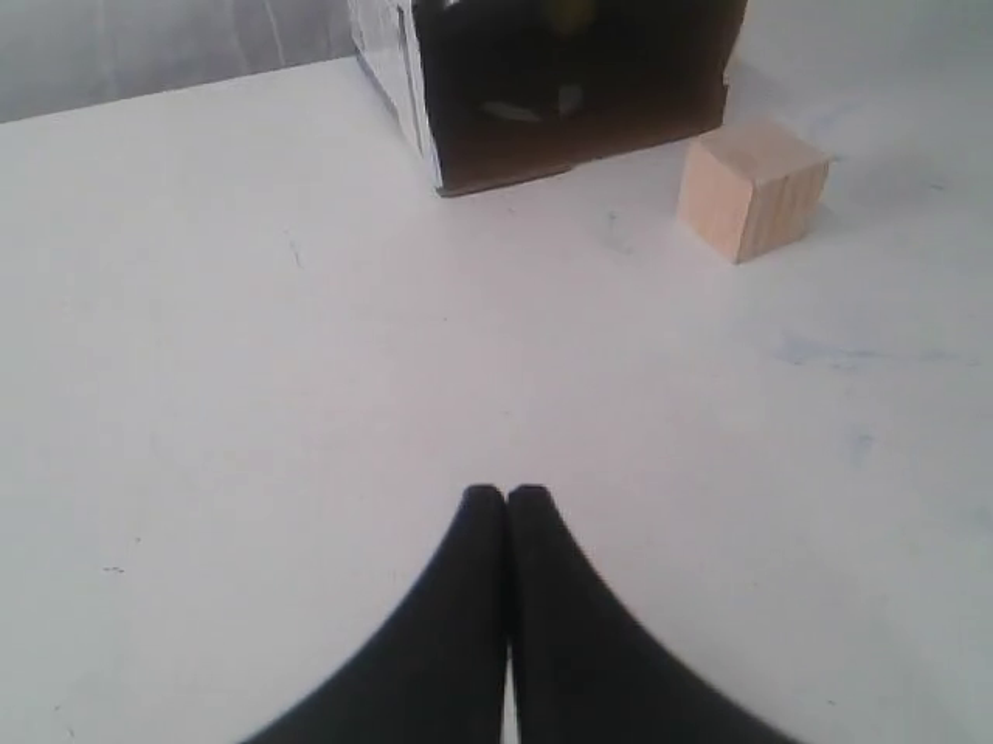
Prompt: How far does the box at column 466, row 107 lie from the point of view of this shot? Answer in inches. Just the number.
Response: 20.5

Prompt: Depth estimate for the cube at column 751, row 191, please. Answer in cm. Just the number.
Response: 45.0

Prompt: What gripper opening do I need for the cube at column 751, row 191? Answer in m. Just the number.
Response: 0.089

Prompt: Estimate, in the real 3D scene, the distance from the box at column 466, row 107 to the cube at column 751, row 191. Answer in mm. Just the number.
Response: 197

